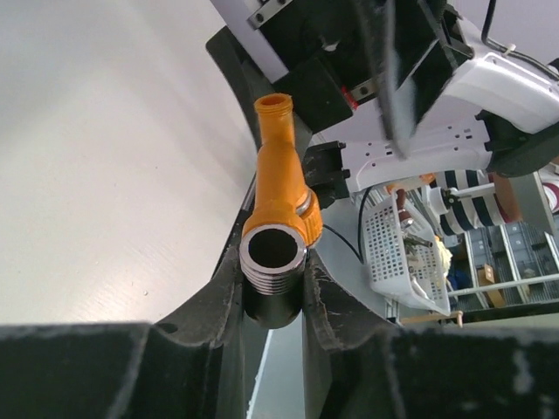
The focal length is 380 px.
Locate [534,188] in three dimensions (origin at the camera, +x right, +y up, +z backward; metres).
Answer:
(0.688, 0.056, -1.001)

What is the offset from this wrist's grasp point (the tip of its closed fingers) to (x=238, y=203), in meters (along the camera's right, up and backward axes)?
(-0.062, 0.027, -0.424)

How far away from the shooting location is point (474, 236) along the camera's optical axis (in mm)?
4302

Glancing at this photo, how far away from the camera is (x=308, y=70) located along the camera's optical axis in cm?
25.4

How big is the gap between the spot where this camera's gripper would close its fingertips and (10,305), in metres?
0.267

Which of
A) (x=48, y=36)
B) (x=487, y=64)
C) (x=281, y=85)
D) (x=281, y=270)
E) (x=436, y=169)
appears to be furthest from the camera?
(x=436, y=169)

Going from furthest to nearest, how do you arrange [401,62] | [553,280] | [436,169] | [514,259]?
1. [514,259]
2. [553,280]
3. [436,169]
4. [401,62]

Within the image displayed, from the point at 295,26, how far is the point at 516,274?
447.4 cm

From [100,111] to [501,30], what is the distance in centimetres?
68.0

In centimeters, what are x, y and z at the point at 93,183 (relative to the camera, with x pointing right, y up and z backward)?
(-19.3, 2.7, -38.7)

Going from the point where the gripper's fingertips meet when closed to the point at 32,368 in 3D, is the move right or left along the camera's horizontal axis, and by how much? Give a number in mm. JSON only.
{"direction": "left", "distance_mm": 20}

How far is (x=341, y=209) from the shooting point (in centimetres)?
87.2

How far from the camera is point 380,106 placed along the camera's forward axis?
0.189 m

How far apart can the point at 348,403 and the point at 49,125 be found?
42.0cm

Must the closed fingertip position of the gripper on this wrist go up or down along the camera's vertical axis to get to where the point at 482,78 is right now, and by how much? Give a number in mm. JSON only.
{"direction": "up", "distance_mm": 145}

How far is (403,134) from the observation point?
0.194 metres

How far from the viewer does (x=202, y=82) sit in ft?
1.925

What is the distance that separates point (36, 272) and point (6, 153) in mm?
109

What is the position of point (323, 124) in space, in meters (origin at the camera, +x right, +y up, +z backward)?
(0.033, 0.064, -0.283)

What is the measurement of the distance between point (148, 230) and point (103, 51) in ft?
0.730

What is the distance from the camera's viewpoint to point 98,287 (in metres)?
0.359

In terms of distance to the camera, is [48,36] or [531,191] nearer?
[48,36]

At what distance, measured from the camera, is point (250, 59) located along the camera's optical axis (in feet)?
0.852

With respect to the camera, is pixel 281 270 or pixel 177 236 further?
pixel 177 236

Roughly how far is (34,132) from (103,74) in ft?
0.399

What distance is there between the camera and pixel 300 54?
25.8 cm
